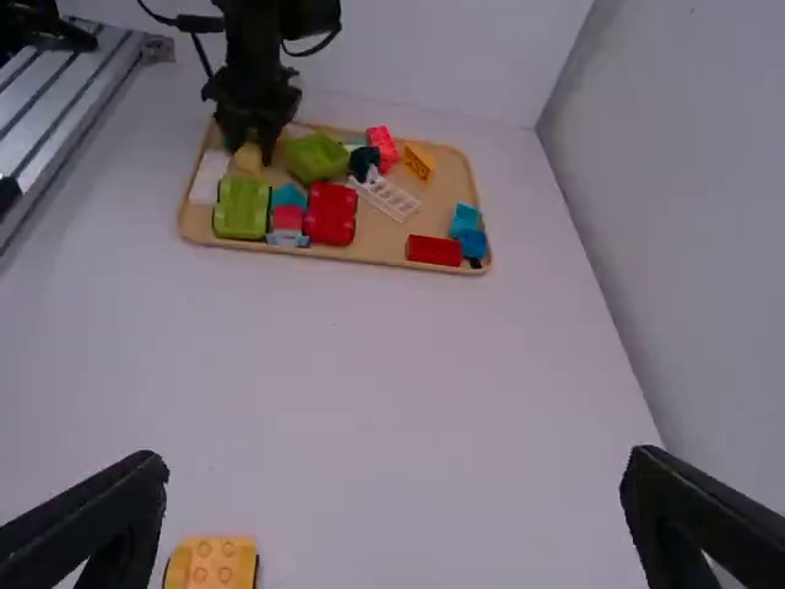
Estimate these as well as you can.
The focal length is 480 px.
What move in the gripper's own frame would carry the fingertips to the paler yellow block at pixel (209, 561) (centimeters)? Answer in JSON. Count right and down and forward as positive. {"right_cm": -12.7, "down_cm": 22.7, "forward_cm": 14.2}
